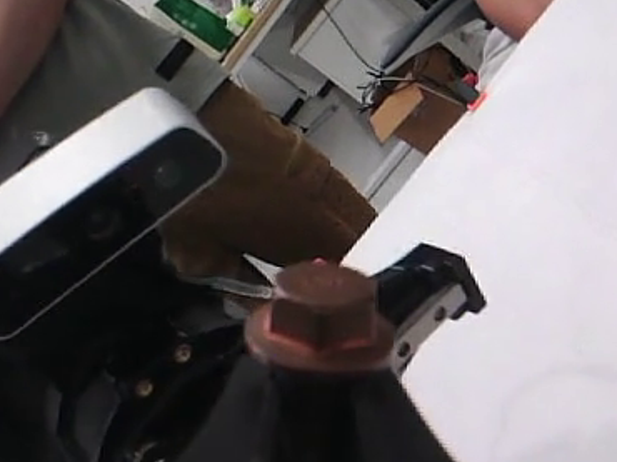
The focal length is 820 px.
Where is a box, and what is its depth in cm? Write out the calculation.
Pixel: (416, 112)
Edge pixels: (392, 135), (453, 67)
Size in the image = √((453 - 392)² + (135 - 67)²) = 91 px
Actual size ≈ 20.4 cm
Depth = focal length · actual size / size in the image = 820 · 20.4 / 91 = 183.8 cm
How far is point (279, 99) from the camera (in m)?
3.048
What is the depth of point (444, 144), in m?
0.594
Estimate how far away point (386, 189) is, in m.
2.309
